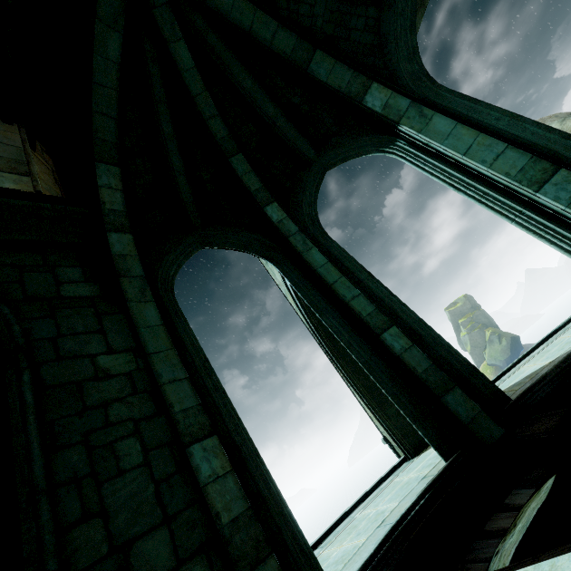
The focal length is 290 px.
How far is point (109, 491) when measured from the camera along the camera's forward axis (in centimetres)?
250

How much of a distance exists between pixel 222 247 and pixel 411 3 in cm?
576

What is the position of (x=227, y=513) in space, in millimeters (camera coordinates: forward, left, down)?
(2740, 544, 2157)

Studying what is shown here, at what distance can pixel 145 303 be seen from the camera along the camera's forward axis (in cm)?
420

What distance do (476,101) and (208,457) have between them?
668cm

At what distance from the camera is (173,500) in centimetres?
267

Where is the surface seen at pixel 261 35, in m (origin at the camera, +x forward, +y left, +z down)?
(5.59, 0.46, -4.81)

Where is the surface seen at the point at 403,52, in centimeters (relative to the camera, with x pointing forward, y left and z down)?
(554, -225, -444)

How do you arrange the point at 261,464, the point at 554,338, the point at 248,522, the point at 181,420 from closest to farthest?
1. the point at 248,522
2. the point at 181,420
3. the point at 261,464
4. the point at 554,338

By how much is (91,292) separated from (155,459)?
2.47 metres

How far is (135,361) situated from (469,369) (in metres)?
4.84

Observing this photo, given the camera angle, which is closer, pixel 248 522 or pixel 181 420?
pixel 248 522

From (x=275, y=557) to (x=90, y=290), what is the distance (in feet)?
12.6

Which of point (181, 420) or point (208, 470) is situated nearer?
point (208, 470)

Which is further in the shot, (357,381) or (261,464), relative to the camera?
(357,381)

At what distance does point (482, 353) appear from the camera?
205ft

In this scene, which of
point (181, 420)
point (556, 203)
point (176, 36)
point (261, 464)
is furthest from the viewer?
point (176, 36)

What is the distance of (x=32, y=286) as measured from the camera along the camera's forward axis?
3.67m

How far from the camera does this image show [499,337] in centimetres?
5864

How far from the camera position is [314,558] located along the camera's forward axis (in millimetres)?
3091

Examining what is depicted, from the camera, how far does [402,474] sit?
5.92m

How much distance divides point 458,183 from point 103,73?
642 cm

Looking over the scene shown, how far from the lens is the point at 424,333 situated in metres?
4.92
